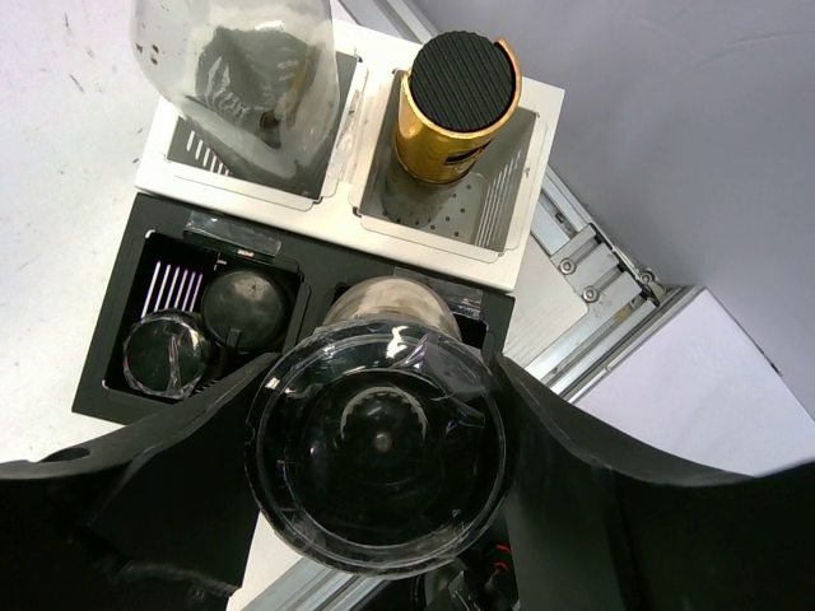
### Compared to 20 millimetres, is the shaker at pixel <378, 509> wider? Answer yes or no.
yes

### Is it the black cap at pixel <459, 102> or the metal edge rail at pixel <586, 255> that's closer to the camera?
the black cap

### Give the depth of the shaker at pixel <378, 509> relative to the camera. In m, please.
0.113 metres

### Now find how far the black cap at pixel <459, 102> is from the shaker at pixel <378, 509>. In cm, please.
13.6 centimetres

